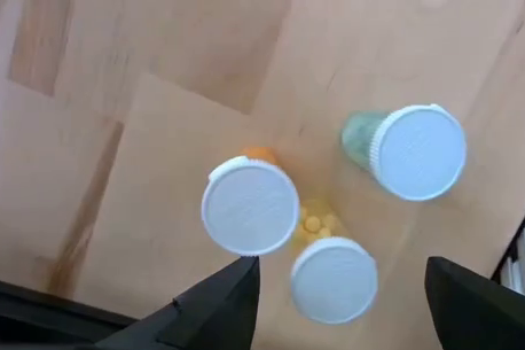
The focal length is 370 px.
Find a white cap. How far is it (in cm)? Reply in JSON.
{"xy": [335, 270], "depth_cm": 12.3}
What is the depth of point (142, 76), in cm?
15.0
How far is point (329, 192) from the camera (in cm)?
17.6
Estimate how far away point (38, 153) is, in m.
0.15
